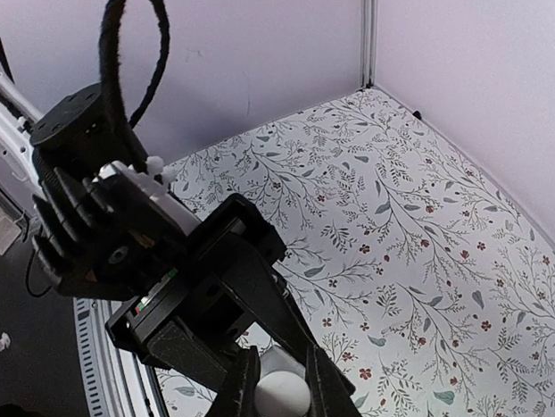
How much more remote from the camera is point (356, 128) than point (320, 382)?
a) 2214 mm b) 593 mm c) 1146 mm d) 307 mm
b
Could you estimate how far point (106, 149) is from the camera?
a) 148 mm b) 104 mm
a
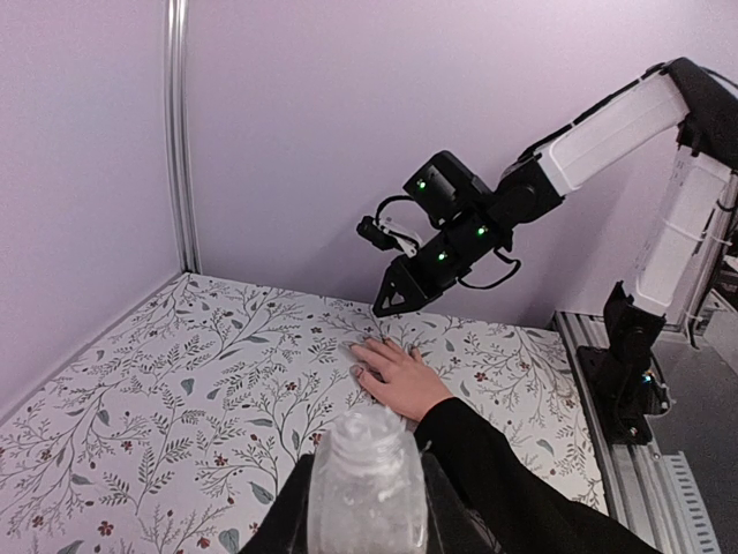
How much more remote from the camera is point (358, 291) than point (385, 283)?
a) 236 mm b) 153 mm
a
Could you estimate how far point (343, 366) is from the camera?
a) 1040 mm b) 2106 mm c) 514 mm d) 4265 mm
c
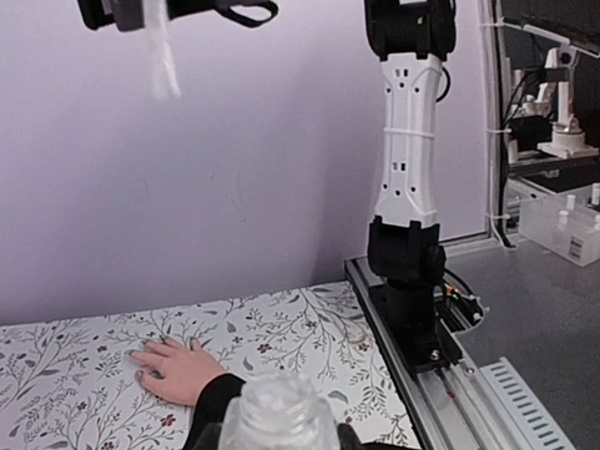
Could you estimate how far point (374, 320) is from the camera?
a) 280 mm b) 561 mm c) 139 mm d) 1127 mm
b
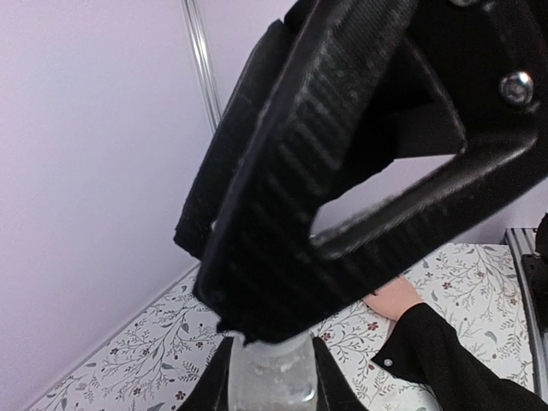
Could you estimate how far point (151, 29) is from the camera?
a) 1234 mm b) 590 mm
b
